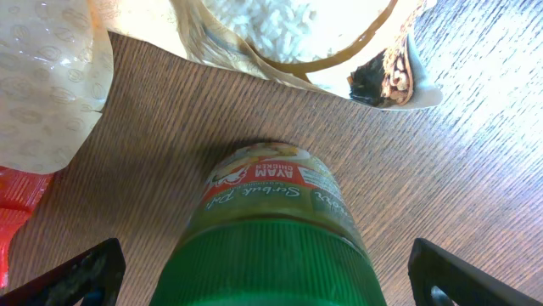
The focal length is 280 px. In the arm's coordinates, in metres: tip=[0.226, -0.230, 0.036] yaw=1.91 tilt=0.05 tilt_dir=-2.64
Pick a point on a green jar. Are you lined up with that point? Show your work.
Green jar: pixel (270, 251)
Going straight down, the gripper lands at: (270, 187)
Offset right in the image: about 0.000 m
Offset up in the image: about 0.025 m, ignoring height (the point only appears below the landing spot because of the viewpoint)
Image right, in the arm's axes = (cos(yaw), sin(yaw)) = (cos(1.91), sin(1.91)) = (-0.333, 0.943)
Image up, in the arm's axes = (-sin(yaw), cos(yaw)) = (-0.943, -0.333)
Move = offset right * image right + offset up * image up = 0.000 * (-0.333, 0.943) + 0.025 * (-0.943, -0.333) = (-0.024, -0.008) m
Goal = tip + move = (0.226, -0.230) + (-0.024, -0.008) = (0.202, -0.238) m
Length of the move = sqrt((-0.024)^2 + (-0.008)^2) = 0.025 m
Lined up (within 0.02 m)? 0.025 >= 0.02, so no
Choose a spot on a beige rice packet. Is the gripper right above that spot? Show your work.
Beige rice packet: pixel (174, 24)
Going straight down, the gripper lands at: (270, 187)
Offset right in the image: about -0.036 m
Offset up in the image: about 0.074 m
Image right, in the arm's axes = (cos(yaw), sin(yaw)) = (cos(1.91), sin(1.91)) = (-0.333, 0.943)
Image up, in the arm's axes = (-sin(yaw), cos(yaw)) = (-0.943, -0.333)
Move = offset right * image right + offset up * image up = -0.036 * (-0.333, 0.943) + 0.074 * (-0.943, -0.333) = (-0.058, -0.059) m
Goal = tip + move = (0.226, -0.230) + (-0.058, -0.059) = (0.168, -0.289) m
Length of the move = sqrt((-0.058)^2 + (-0.059)^2) = 0.083 m
Lined up (within 0.02 m)? 0.083 >= 0.02, so no
